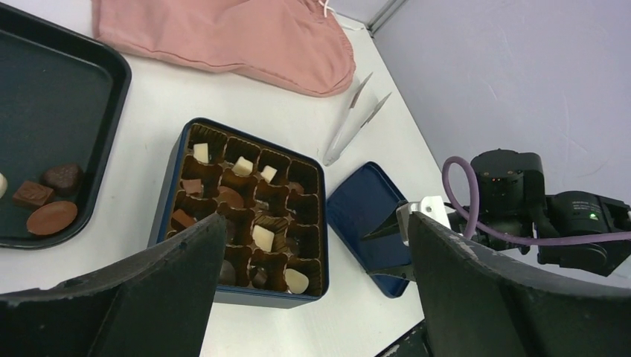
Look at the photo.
<question>With respect to the blue lid, does a leftward slide of the gripper in the camera image move it away from it or toward it?</question>
<answer>Away from it.</answer>
<question>If this photo were flipped horizontally, would the blue lid appear on the right or left side of the gripper?</question>
<answer>Left.</answer>
